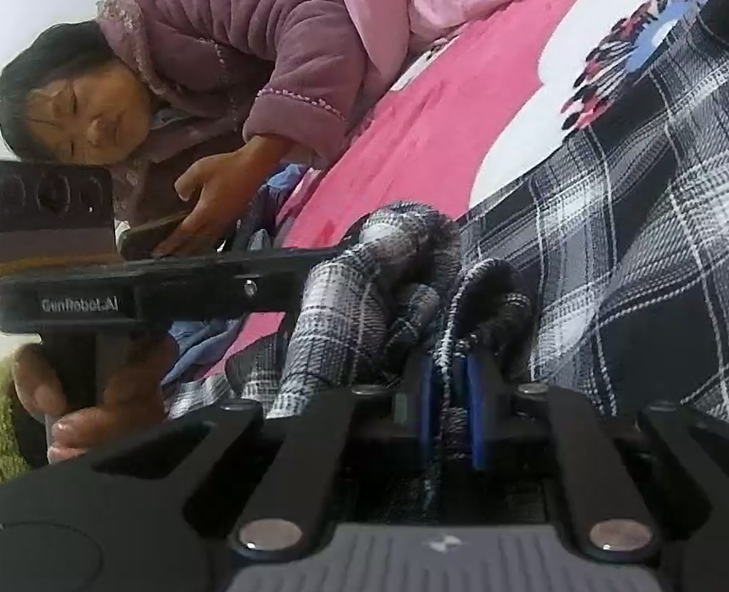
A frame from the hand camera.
**how far point [195, 306] from point [590, 15]
A) 14.7 centimetres
B) 27.0 centimetres**
B

**depth from camera for point [590, 15]
A) 18.4 centimetres
B) 48.2 centimetres
C) 78.0 centimetres
D) 29.7 centimetres**
D

**What's the distance to point [684, 81] from the camera position?
A) 34.4 centimetres
B) 8.0 centimetres
C) 3.9 centimetres
D) 16.6 centimetres**
D

